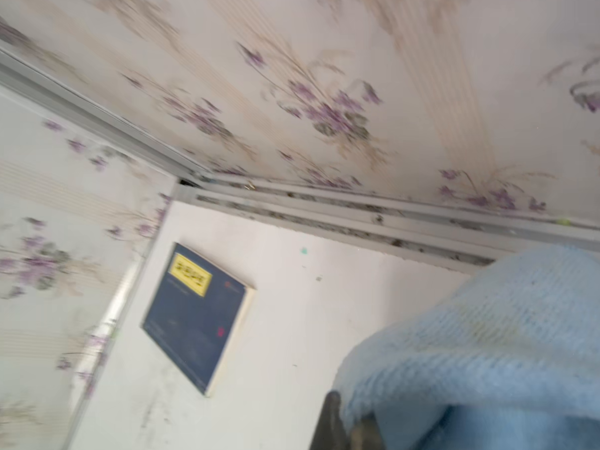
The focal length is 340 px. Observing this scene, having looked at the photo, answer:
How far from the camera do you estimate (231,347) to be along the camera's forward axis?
427 millimetres

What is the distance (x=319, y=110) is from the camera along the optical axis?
29.1cm

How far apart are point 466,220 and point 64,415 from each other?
2.213 feet

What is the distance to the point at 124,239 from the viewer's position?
670 mm

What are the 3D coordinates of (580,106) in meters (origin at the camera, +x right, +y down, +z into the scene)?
(0.160, -0.063, 0.172)

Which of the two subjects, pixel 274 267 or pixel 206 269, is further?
pixel 206 269

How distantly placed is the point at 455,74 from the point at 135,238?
64.4cm

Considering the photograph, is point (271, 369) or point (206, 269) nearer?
point (271, 369)

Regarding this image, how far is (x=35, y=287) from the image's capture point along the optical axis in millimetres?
594

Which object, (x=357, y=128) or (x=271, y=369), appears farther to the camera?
(x=271, y=369)

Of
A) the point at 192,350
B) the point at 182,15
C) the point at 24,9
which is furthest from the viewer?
the point at 192,350

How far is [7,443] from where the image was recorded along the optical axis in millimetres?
598

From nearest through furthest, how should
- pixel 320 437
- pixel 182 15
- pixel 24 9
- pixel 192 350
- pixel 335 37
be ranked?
1. pixel 320 437
2. pixel 335 37
3. pixel 182 15
4. pixel 24 9
5. pixel 192 350

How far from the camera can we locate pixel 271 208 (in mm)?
489

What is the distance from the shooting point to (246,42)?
0.812 ft

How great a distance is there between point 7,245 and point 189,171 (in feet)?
0.91

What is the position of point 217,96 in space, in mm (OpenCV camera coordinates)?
(-79, -120, 346)

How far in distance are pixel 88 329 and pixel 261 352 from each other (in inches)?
16.54

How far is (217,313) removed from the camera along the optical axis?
44.6 centimetres

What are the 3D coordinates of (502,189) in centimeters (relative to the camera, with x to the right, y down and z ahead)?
(18.8, -3.0, 28.9)

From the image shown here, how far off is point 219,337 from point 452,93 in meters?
0.36

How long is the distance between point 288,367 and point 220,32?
302 millimetres

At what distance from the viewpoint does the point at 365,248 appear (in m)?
0.35
